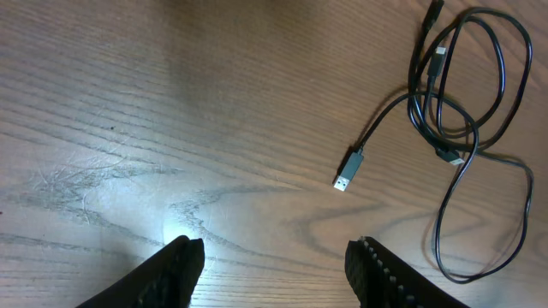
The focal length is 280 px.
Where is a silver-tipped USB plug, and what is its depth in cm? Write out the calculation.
Position in the image: (348, 171)
Endpoints: (338, 189), (362, 148)
Size in the image = sqrt((362 - 338)^2 + (189 - 148)^2) = 48 px
Physical size: about 4.6 cm
Depth = focal length * physical size / size in the image = 280 * 4.6 / 48 = 26.8 cm
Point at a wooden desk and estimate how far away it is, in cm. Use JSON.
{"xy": [128, 102], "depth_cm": 19.4}
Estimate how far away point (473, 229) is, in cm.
37.9
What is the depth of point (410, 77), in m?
0.267
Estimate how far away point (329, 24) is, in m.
0.226
